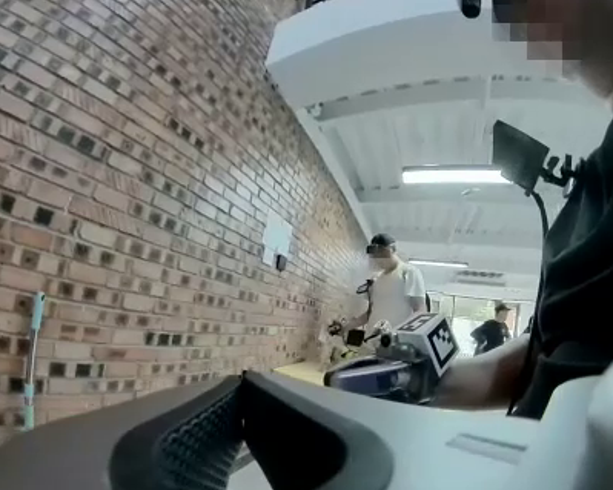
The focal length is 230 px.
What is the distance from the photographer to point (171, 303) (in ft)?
2.398

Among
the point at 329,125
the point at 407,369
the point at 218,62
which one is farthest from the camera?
the point at 329,125

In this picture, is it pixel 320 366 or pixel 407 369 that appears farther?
pixel 320 366

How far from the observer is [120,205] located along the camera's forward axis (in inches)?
21.86

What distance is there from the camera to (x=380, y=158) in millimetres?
2715

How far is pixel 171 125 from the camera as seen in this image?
0.711m

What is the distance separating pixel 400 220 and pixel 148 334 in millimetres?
4234

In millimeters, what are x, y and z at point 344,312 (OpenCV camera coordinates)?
(502, 840, 2921)

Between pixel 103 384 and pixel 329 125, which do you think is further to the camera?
pixel 329 125

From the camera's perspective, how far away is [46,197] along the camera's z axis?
35.4 centimetres

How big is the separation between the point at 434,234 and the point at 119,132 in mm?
4736

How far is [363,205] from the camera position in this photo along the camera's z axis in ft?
11.597

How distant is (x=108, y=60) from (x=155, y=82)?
19.1cm

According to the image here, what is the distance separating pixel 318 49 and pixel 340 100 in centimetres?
82.5

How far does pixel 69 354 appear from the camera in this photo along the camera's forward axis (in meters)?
0.391

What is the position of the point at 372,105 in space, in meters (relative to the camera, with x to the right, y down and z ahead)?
(0.593, -1.147, 1.831)

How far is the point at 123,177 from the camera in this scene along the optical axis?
0.561 metres

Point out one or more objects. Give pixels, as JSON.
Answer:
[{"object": "person", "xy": [395, 289]}]
